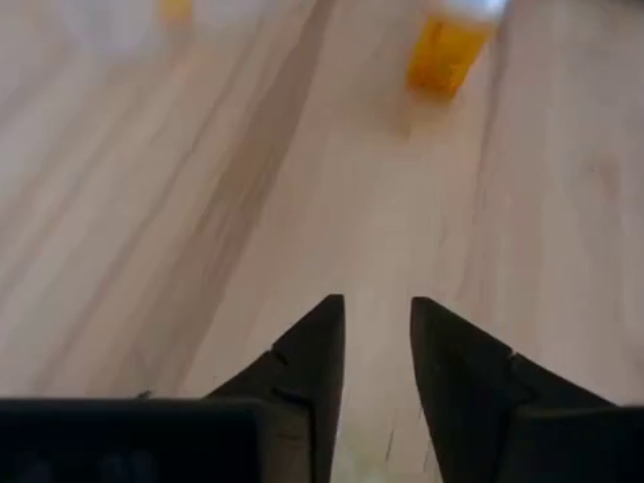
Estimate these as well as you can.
Tell me how far into the scene the point at (55, 193) sits, measured from the camera. (in centimeters) Use a full sentence.
Answer:
Relative to the camera, the point at (55, 193) sits at a depth of 21.9 centimetres.
Find the depth of the point at (358, 26). (in centimeters) Use a full sentence.
Answer:
The point at (358, 26) sits 31.7 centimetres from the camera.
If you stretched a string from the point at (105, 228) straight to the point at (417, 193), how long would it be? (in centimeters) Use a full sentence.
Answer:
Taking depth into account, the point at (105, 228) and the point at (417, 193) are 16.4 centimetres apart.
Now determine: the point at (391, 99) or the point at (105, 228), which is farther from the camera? Use a full sentence.
Answer:
Comparing how far the point at (391, 99) and the point at (105, 228) are from the camera, the farther is the point at (391, 99).
Looking at this photo, what's the depth of the point at (156, 114)? (in centimeters) Use a full sentence.
Answer:
The picture puts the point at (156, 114) at a depth of 25.2 centimetres.
Give me the range from the camera to the point at (417, 193). (in centimeters) Use a full sentence.
Answer:
The point at (417, 193) has a depth from the camera of 24.8 centimetres.
Can you estimate how far the point at (145, 199) is from the point at (358, 26)? (in centimeters) Use a full sentence.
Answer:
The estimated distance from the point at (145, 199) to the point at (358, 26) is 20.1 centimetres.
Camera-to-point at (145, 199) range? (in centimeters) Use a full sentence.
Answer:
The scene depth at the point at (145, 199) is 22.4 centimetres.
